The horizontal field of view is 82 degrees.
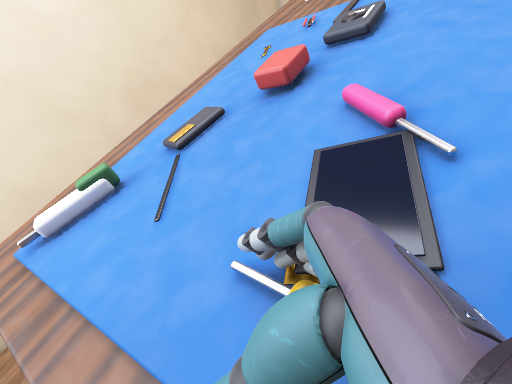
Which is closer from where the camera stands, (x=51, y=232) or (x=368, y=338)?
(x=368, y=338)

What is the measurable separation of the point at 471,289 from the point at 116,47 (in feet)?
7.069

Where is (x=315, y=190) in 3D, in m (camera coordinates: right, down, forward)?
(0.056, -0.001, 0.280)

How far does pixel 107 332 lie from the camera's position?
269 mm

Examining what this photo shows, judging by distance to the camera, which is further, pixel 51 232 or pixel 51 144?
pixel 51 144

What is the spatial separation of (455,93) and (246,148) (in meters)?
0.250

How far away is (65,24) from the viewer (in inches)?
63.58

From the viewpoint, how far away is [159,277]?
0.294m

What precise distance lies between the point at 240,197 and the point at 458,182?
0.205m

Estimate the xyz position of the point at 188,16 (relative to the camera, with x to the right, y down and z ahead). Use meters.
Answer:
(-0.507, -1.317, 2.216)

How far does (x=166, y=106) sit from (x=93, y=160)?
3.990 feet

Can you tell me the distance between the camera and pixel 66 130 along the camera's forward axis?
5.433 feet

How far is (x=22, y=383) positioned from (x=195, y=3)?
8.313ft

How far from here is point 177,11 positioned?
2141 millimetres

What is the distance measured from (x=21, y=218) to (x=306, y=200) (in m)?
1.781

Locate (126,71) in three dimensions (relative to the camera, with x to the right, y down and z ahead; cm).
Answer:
(-82.9, -77.1, 189.0)

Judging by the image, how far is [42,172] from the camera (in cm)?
158.4

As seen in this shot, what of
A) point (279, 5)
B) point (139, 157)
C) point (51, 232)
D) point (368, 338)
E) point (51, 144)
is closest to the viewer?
point (368, 338)

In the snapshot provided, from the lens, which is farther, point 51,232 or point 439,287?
point 51,232

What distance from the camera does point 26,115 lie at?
4.965 feet

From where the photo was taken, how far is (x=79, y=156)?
171.6cm

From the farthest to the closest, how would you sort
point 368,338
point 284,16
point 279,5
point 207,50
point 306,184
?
point 279,5 → point 207,50 → point 284,16 → point 306,184 → point 368,338

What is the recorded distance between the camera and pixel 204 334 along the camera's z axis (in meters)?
0.225
